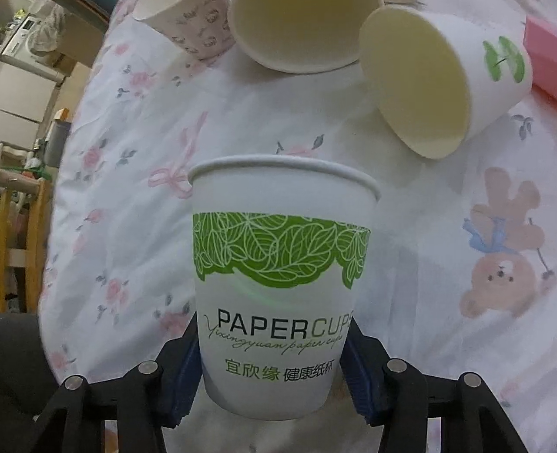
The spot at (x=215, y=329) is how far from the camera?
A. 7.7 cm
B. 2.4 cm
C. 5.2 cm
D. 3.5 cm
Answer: A.
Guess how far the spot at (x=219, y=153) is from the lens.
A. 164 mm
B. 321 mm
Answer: A.
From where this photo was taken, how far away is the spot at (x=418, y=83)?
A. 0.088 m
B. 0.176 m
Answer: A.
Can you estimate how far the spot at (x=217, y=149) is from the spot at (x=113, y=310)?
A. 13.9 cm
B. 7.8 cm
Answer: A.
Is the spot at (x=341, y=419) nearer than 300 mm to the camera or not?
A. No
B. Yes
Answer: B.
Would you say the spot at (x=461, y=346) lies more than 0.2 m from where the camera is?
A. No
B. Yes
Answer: A.
